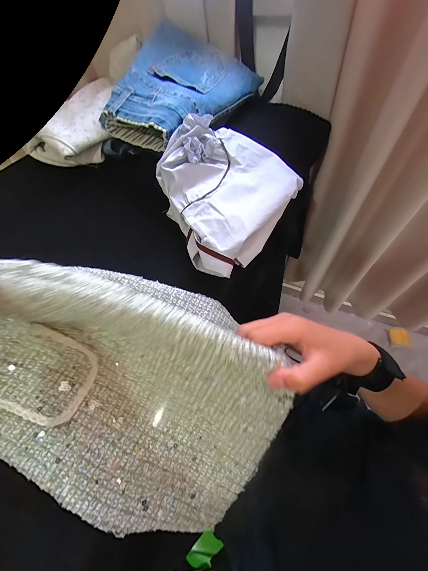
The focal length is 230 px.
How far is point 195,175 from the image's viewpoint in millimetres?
377

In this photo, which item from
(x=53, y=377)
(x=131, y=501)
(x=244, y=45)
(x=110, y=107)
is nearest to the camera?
(x=131, y=501)

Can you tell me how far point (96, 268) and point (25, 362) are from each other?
136mm

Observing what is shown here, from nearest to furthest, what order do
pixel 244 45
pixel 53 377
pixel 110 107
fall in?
pixel 53 377 < pixel 110 107 < pixel 244 45

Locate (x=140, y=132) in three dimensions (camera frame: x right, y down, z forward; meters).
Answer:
(-0.136, -0.284, 0.433)

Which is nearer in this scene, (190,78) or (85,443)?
(85,443)

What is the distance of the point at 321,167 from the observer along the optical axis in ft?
1.791

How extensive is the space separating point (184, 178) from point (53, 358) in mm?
304

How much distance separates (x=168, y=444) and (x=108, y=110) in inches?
20.07

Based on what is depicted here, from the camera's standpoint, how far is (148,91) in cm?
41.2

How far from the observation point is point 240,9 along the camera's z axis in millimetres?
425

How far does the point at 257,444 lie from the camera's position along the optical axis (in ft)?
0.742

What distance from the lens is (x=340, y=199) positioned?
2.028ft

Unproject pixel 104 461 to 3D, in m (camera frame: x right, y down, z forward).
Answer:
(-0.106, 0.169, 0.224)

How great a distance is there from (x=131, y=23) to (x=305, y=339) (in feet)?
2.444

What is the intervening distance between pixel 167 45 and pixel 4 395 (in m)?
0.639

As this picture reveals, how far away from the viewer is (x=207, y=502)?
24.0 cm

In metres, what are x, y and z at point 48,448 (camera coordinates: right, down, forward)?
(-0.163, 0.160, 0.229)

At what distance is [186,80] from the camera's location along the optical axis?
17.00 inches

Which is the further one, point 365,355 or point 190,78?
point 190,78

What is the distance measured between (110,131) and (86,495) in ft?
1.771

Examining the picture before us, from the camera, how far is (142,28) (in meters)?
0.491

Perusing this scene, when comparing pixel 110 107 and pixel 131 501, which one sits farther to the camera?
pixel 110 107
